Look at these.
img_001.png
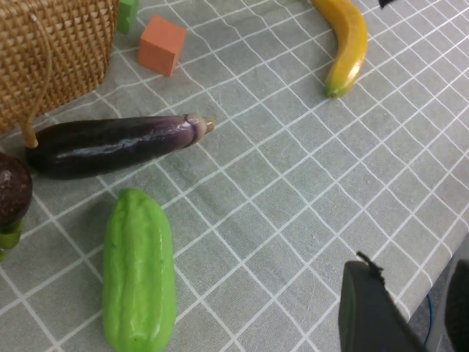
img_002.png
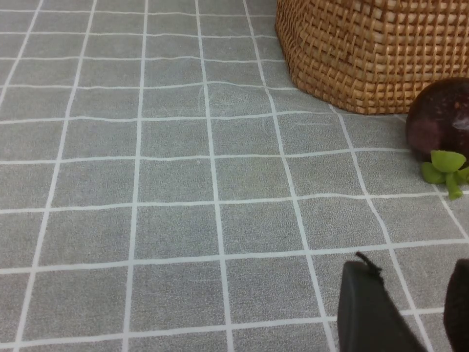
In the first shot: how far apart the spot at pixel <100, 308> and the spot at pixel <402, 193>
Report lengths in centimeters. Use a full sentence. The distance from the spot at pixel <100, 308> to the spot at pixel <402, 193> is 32.9 centimetres.
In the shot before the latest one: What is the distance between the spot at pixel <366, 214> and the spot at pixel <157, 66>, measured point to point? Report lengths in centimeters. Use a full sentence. As the crow flies, the spot at pixel <366, 214> to the spot at pixel <157, 66> is 25.3 centimetres.
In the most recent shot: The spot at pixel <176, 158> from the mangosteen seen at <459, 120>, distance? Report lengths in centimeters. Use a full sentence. The estimated distance from the mangosteen seen at <459, 120> to the spot at pixel <176, 158> is 17.0 centimetres.
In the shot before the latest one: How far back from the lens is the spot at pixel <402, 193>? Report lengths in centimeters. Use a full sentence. The estimated depth of the spot at pixel <402, 193> from the camera is 47.4 centimetres.
